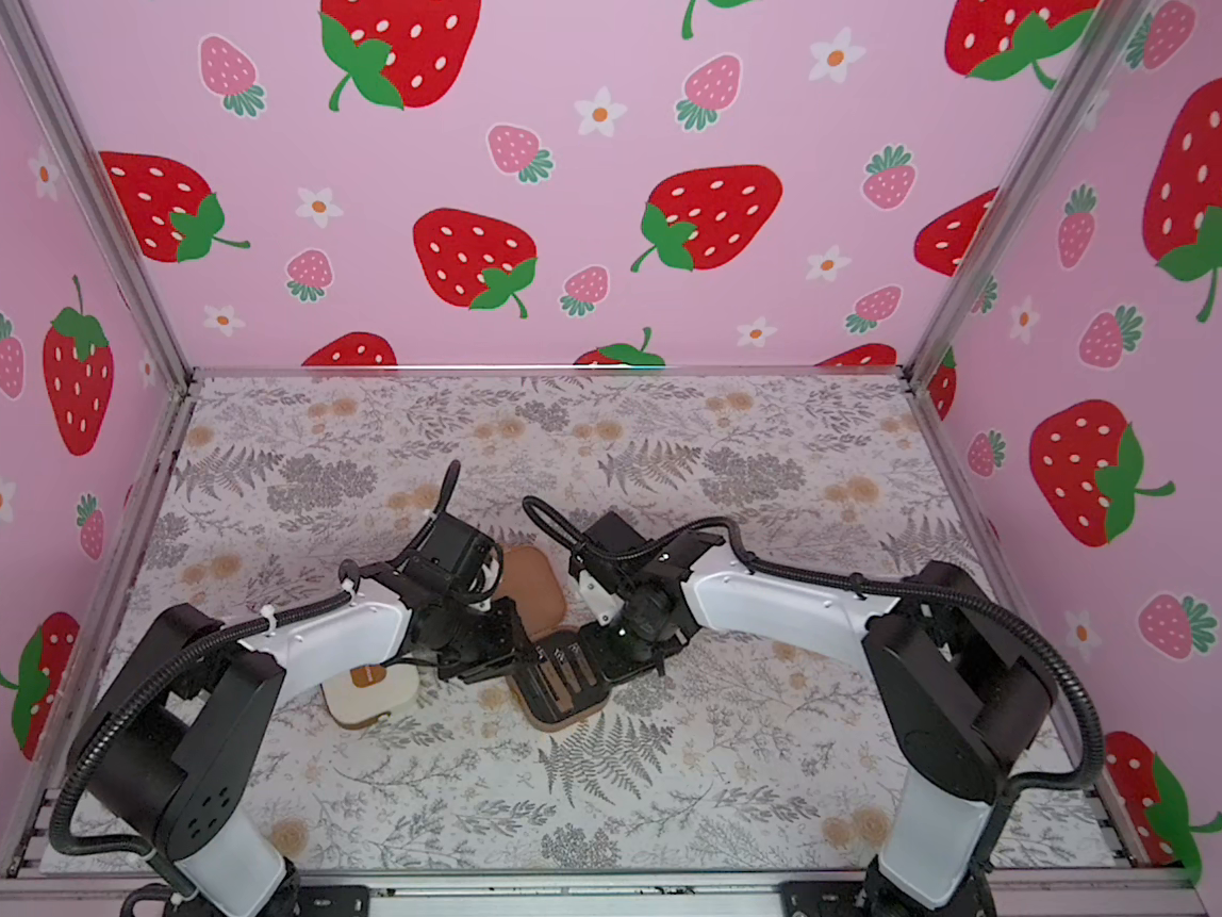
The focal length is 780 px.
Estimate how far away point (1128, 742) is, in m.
0.844
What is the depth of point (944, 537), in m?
1.040
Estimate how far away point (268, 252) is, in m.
1.103
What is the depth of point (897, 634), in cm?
49.0
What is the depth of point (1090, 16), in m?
0.865
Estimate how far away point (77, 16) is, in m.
0.857
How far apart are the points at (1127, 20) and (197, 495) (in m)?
1.247
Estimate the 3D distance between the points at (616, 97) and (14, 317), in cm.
73.4
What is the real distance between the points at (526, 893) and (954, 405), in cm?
93.3
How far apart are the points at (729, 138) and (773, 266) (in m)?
0.222
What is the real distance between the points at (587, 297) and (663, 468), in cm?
28.0
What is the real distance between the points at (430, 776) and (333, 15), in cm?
84.5
